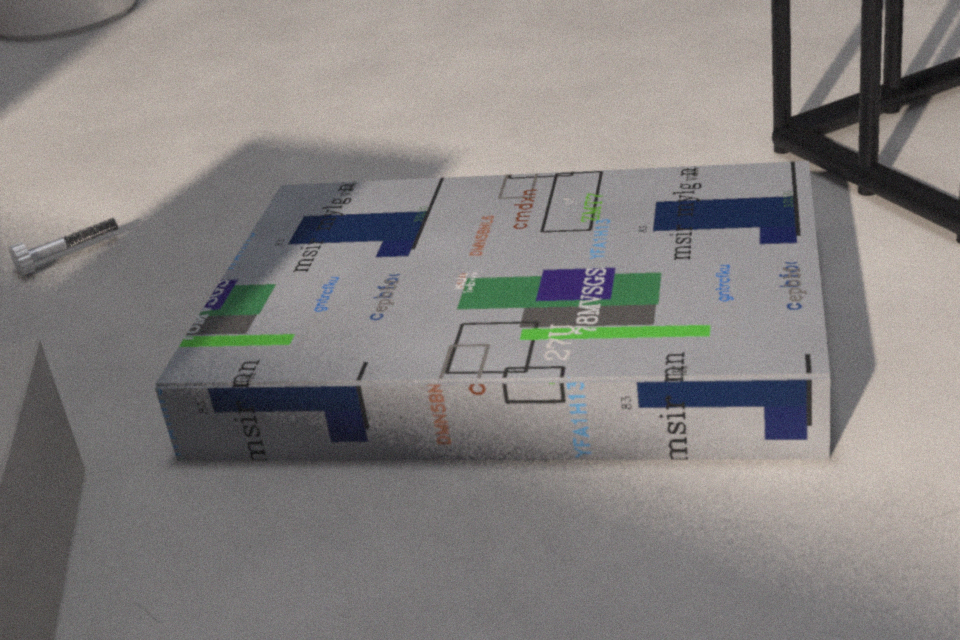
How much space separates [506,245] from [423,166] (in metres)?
0.126

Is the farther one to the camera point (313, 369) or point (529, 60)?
point (529, 60)

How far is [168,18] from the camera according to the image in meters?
0.724

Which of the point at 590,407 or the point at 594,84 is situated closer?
the point at 590,407

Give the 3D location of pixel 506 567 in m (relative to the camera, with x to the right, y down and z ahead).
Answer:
(0.006, 0.058, 0.318)

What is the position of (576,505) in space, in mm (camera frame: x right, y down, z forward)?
(24, 46, 334)

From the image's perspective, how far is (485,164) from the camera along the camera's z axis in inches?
20.18

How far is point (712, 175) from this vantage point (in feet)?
1.388

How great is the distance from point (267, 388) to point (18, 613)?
0.088 meters

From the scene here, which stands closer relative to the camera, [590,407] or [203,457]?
[590,407]

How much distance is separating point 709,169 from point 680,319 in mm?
90

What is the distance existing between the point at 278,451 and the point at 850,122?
0.838ft

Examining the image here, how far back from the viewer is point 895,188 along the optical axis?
1.427 feet

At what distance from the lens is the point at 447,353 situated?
354mm

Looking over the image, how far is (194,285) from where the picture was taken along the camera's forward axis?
1.505 ft

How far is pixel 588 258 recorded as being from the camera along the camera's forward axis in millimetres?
388

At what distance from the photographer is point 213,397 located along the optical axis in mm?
358
